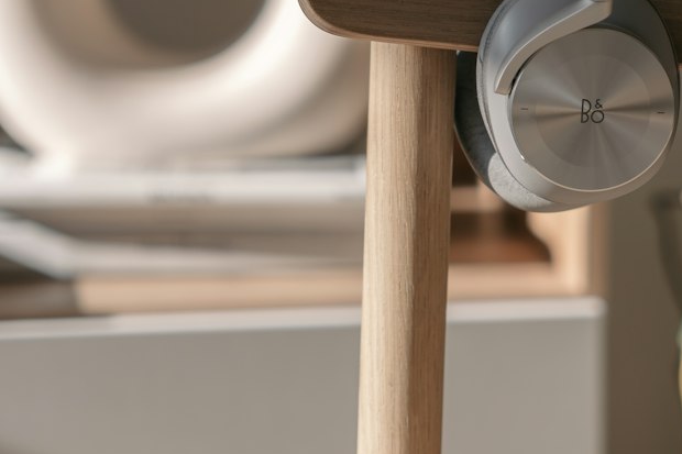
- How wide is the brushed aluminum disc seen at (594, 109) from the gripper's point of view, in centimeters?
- approx. 6.3cm
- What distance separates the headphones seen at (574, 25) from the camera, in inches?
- approx. 40.5in
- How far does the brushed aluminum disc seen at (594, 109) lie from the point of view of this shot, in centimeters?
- approx. 103.1cm
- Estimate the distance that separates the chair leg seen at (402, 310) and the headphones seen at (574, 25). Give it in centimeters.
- approx. 15.1cm
